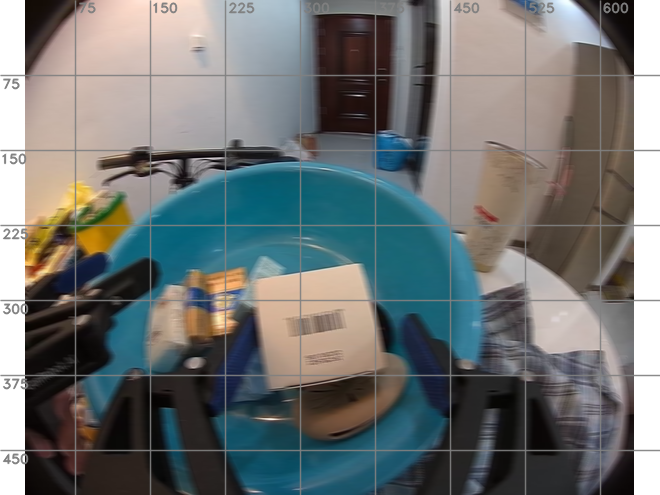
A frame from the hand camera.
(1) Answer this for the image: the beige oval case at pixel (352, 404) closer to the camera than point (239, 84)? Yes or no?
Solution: yes
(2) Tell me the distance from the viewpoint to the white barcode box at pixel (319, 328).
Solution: 10.7 centimetres
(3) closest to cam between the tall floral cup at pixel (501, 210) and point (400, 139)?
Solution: the tall floral cup at pixel (501, 210)
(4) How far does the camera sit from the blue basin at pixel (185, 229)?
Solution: 25.0 centimetres
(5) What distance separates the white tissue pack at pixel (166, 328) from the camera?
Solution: 15.7 centimetres
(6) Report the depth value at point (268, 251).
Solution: 29.8 centimetres
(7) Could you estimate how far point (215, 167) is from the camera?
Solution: 49.3 centimetres
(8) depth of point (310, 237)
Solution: 30.4 centimetres
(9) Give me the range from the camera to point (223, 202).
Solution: 27.7 centimetres
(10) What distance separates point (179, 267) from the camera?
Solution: 24.4 centimetres
